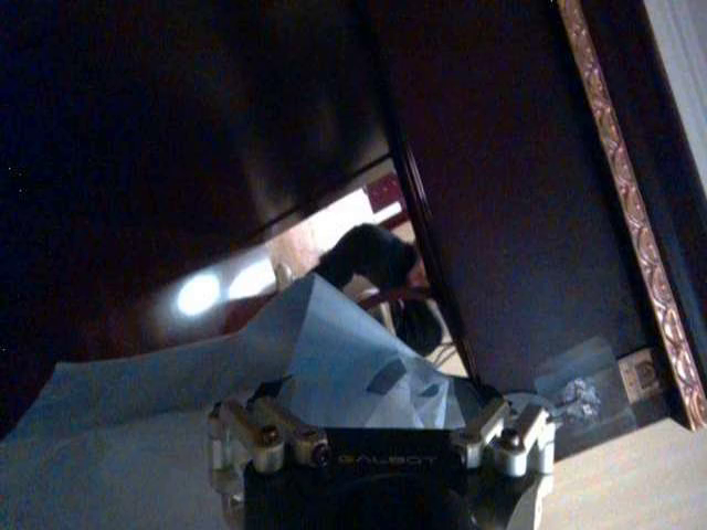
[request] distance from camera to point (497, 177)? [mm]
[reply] ~320mm.
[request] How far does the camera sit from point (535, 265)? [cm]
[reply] ~30.3cm.
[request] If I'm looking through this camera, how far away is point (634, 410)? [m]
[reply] ~0.258m.
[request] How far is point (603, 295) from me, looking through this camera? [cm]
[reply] ~28.2cm.
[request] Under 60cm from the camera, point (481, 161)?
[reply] Yes.
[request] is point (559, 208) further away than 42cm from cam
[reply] No.
